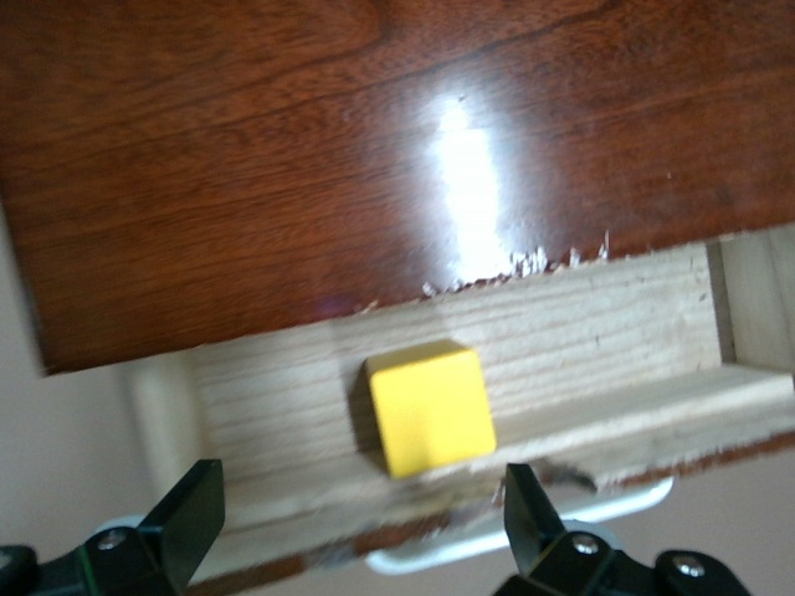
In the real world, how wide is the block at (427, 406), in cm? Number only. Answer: 5
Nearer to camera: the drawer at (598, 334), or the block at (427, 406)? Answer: block
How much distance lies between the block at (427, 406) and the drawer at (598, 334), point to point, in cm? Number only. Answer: 12
